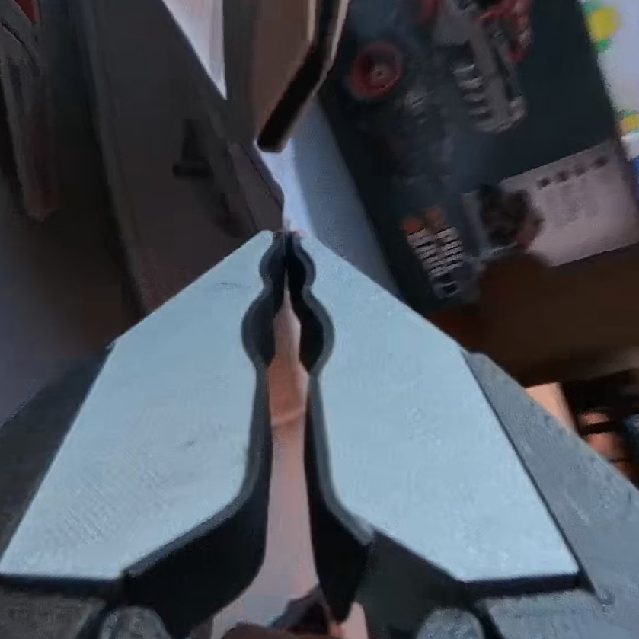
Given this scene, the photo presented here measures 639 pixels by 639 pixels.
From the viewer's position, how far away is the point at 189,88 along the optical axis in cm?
23.7

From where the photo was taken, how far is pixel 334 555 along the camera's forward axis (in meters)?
0.07

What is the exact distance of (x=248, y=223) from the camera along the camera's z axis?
0.815 feet

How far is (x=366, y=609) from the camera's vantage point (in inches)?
3.00

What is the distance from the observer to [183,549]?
0.221 feet

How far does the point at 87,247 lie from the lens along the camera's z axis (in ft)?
0.58

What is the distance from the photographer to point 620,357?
414mm
